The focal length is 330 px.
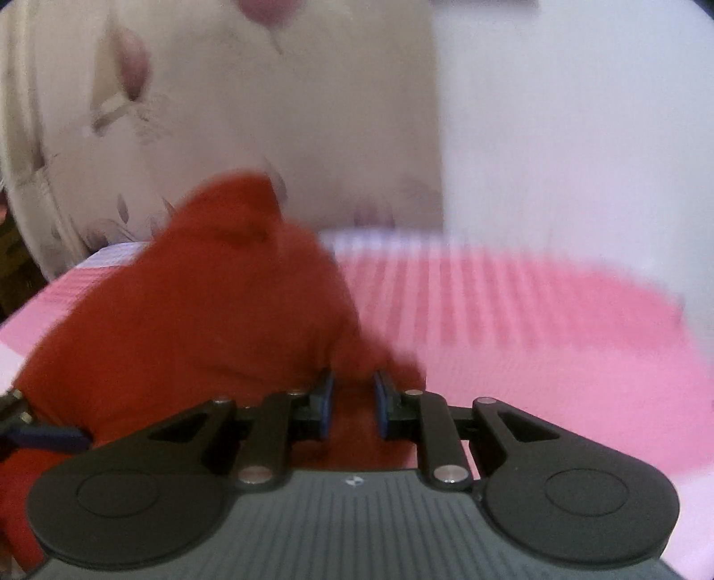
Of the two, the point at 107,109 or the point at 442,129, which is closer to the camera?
the point at 442,129

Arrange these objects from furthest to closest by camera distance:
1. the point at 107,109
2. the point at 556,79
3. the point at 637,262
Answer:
the point at 107,109
the point at 637,262
the point at 556,79

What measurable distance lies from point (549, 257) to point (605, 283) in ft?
0.28

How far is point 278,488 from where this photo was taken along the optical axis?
5.2cm

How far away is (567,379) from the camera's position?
0.23 metres

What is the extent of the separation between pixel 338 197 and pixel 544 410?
370 millimetres

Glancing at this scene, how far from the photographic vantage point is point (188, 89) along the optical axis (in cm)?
39.8

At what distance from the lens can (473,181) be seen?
39.5 centimetres

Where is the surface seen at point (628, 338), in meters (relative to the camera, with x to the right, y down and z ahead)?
(0.269, 0.038, 0.245)

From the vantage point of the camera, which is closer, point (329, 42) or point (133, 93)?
point (329, 42)

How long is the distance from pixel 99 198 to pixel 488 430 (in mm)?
957

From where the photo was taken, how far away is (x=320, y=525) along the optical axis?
44mm

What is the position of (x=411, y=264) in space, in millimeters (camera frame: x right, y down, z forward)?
(72, -44, 412)

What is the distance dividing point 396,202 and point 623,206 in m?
0.32

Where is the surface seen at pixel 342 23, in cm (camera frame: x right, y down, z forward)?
(-1.2, -32.8, 29.9)

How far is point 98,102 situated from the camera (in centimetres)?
50.0

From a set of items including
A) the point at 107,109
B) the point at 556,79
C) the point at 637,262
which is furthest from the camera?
the point at 107,109

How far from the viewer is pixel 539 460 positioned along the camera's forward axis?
5.6 centimetres

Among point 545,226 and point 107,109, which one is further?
point 107,109

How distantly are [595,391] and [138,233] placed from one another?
0.91 meters

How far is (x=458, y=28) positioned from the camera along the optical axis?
0.29 m

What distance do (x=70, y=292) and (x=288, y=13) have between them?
0.68m

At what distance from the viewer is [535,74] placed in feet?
0.94
